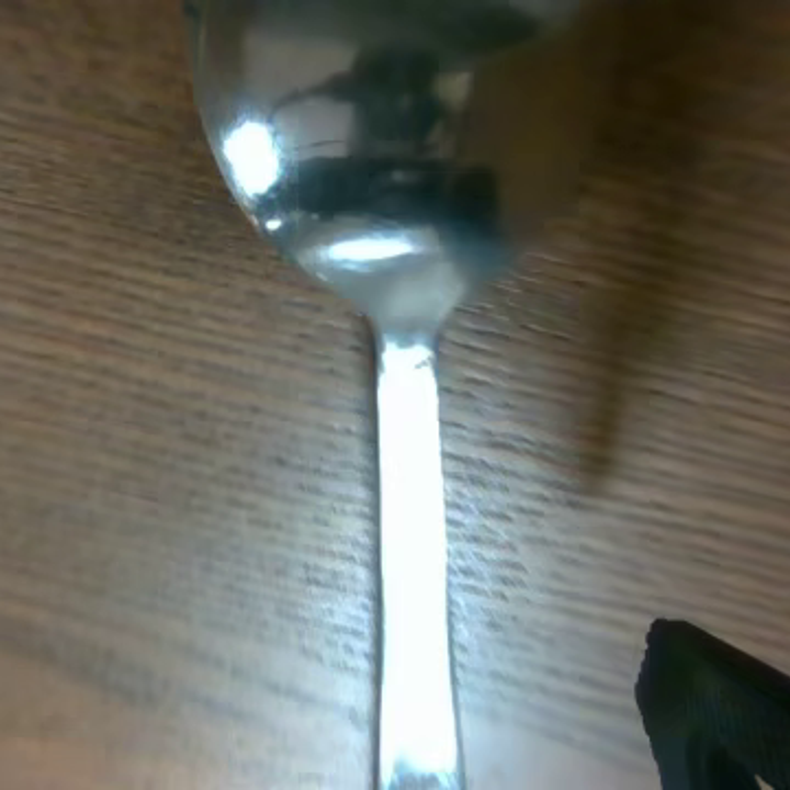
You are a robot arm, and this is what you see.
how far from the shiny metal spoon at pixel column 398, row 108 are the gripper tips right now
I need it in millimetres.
68 millimetres
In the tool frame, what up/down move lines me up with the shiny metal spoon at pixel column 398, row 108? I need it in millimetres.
up by 67 millimetres
